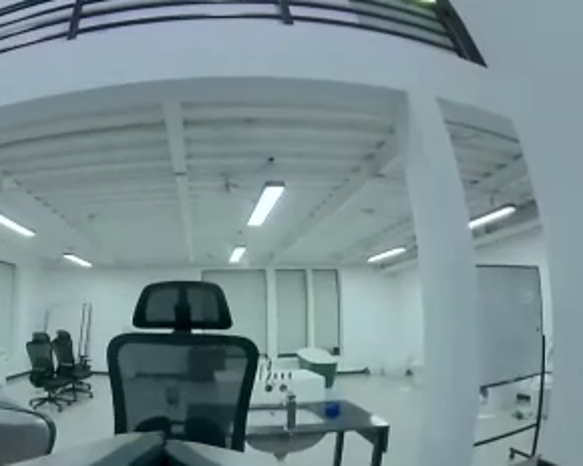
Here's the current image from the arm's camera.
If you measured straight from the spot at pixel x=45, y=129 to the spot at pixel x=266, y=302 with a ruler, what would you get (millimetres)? About 5177 mm.
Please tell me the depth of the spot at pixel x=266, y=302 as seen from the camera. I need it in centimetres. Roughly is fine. Approximately 628 cm.
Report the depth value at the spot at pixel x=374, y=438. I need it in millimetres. Its depth is about 1344 mm.
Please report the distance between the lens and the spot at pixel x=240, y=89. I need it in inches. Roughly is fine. It's roughly 67 in from the lens.
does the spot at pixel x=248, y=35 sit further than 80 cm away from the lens Yes
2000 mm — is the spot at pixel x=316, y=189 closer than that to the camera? No
